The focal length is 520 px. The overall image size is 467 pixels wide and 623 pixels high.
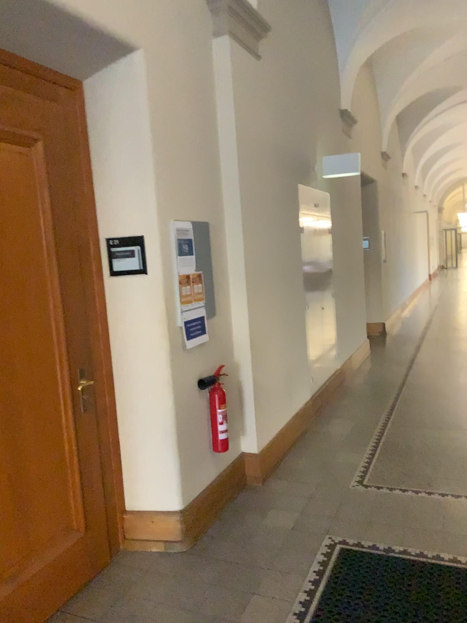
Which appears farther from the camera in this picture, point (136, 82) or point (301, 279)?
point (301, 279)

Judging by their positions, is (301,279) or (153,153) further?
(301,279)

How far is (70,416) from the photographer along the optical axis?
2525 mm

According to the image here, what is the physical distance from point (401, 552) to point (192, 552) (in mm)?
1104

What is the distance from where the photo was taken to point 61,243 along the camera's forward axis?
99.0 inches

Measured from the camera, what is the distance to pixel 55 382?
245cm

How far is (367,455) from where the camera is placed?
3.91 metres

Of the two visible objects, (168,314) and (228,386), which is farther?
(228,386)

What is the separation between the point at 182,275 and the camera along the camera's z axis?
3.00 metres

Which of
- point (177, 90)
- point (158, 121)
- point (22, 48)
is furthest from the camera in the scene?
point (177, 90)

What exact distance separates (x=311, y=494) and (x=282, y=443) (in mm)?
739

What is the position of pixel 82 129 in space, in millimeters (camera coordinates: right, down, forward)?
(-788, -924, 2715)

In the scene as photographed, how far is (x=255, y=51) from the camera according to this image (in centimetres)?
380

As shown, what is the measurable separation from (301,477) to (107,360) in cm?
170

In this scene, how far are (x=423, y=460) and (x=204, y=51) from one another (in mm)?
3205

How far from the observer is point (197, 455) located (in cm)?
313

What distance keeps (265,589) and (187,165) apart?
232 centimetres

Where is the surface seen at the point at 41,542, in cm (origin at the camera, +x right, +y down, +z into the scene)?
(-87, 108, 235)

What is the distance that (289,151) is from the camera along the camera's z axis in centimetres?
456

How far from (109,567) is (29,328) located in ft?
4.53

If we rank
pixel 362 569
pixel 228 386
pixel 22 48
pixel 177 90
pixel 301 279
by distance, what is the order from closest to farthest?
pixel 22 48 → pixel 362 569 → pixel 177 90 → pixel 228 386 → pixel 301 279

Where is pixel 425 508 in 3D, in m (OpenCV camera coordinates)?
(1.15, 1.22, 3.08)

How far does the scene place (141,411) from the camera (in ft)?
9.39
